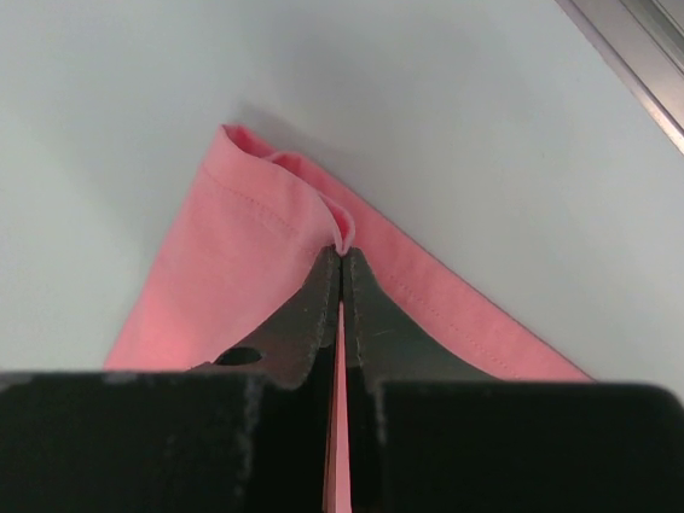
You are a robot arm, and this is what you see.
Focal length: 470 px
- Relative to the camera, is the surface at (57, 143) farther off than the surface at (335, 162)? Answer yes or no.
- yes
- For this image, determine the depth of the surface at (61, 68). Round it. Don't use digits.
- nine inches
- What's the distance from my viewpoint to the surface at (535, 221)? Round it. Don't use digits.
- seven inches
